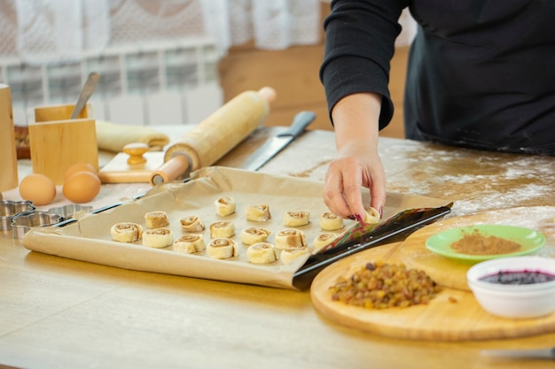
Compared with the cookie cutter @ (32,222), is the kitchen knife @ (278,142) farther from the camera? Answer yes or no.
yes
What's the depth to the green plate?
1.30m, roughly.
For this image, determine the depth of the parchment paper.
About 1.57m from the camera.
